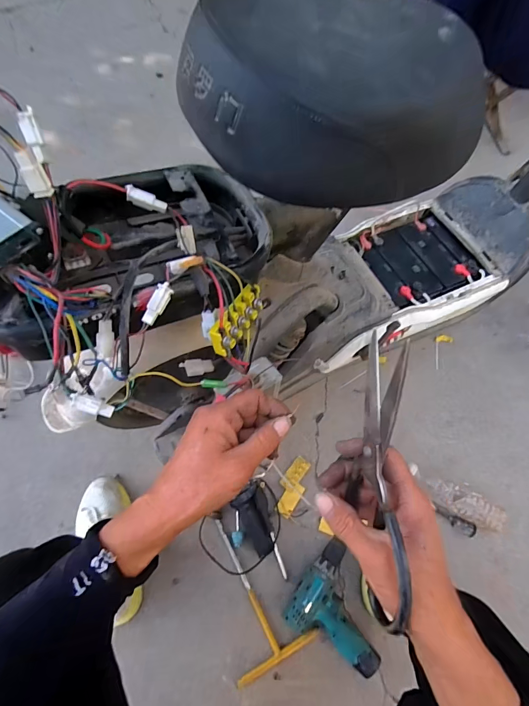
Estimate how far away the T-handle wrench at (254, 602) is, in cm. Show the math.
Edge pixels: (218, 517), (241, 688)
Physical size across the view: about 35.8 cm
Size in pixels = sqrt((241 - 218)^2 + (688 - 517)^2) = 173 px
Focal length: about 360 px
Distance = focal length * physical size / size in pixels = 360 * 35.8 / 173 = 74.5 cm
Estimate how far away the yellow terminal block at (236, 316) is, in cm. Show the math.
Edge pixels: (259, 289), (212, 346)
Physical size across the view: about 7.9 cm
Size in pixels = sqrt((259 - 212)^2 + (346 - 289)^2) = 74 px
Distance = focal length * physical size / size in pixels = 360 * 7.9 / 74 = 38.4 cm
